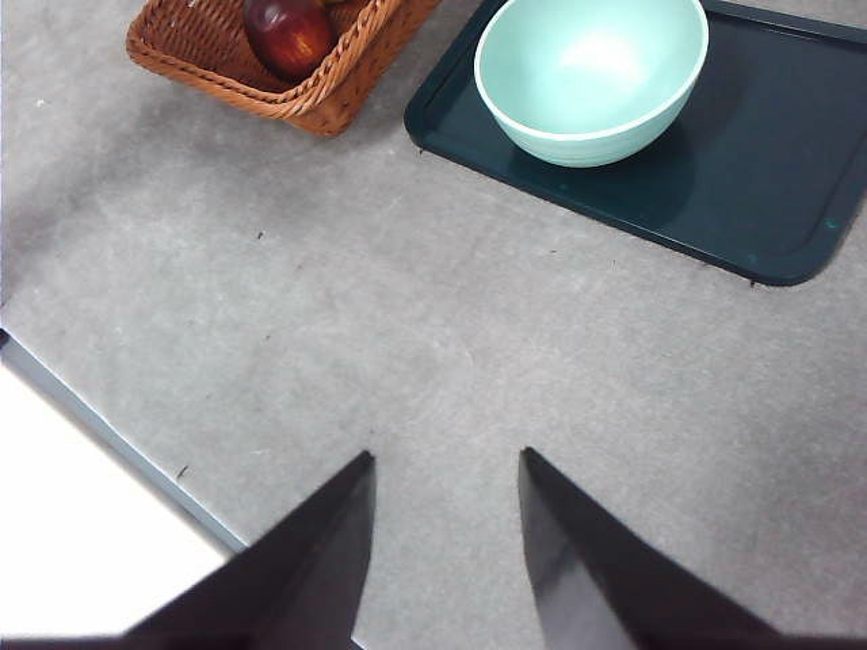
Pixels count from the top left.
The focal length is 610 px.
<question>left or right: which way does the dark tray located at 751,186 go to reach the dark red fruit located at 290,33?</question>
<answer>Left</answer>
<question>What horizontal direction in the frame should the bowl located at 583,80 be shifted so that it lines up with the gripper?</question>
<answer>Left</answer>
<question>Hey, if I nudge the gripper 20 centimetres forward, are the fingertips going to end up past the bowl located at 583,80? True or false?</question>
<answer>False</answer>
